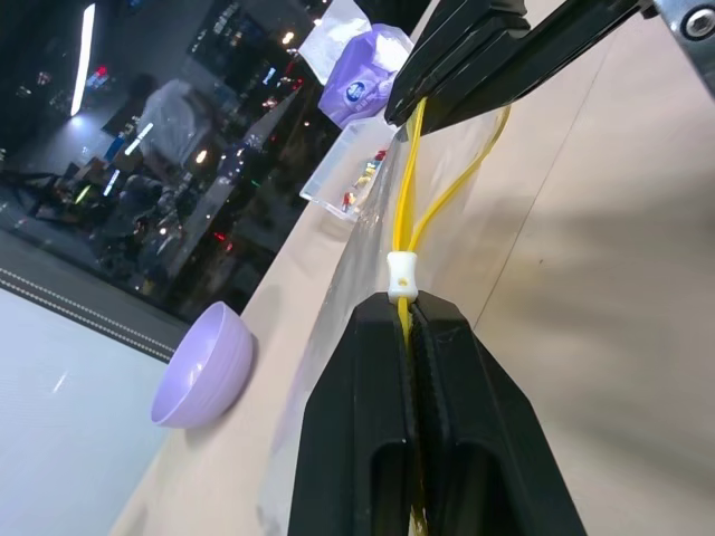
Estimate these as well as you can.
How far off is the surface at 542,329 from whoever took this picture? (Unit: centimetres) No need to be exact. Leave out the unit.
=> 20
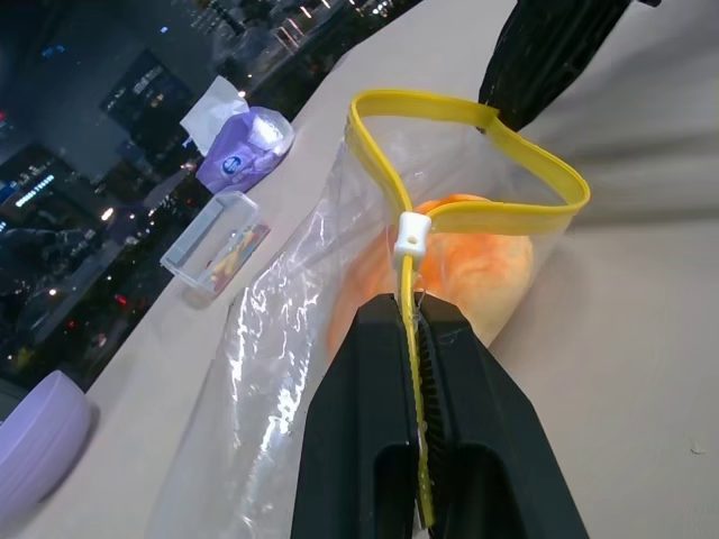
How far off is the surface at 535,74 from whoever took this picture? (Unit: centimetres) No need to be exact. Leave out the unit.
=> 17
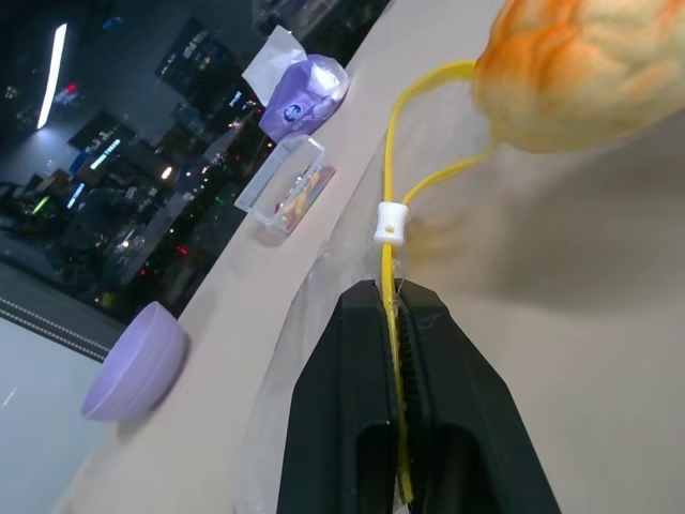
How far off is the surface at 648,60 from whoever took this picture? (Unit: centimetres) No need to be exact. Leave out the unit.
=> 10
